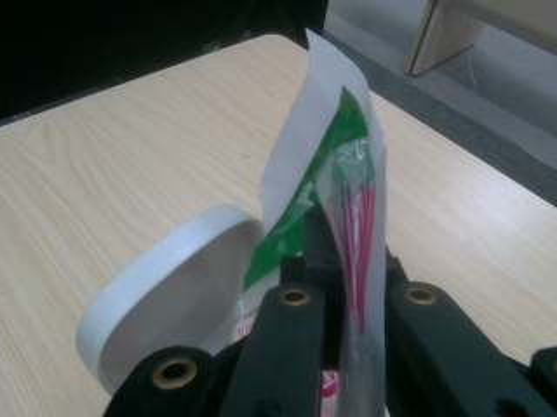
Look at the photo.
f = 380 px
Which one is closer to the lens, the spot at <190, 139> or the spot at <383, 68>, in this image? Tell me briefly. Closer: the spot at <190, 139>
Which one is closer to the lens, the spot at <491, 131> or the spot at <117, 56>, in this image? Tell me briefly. Closer: the spot at <117, 56>
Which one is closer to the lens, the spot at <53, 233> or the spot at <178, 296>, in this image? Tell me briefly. Closer: the spot at <178, 296>
